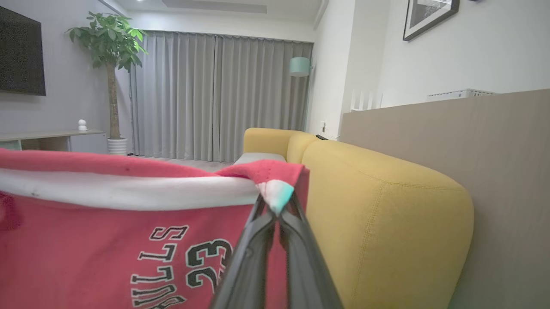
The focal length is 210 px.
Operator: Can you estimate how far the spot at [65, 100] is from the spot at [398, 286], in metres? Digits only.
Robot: 3.46
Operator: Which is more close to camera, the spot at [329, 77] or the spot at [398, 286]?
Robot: spot at [398, 286]
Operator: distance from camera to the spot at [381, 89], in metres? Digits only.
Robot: 1.62
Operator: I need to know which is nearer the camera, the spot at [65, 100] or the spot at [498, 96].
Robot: spot at [498, 96]
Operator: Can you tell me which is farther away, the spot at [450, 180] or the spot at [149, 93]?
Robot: spot at [149, 93]
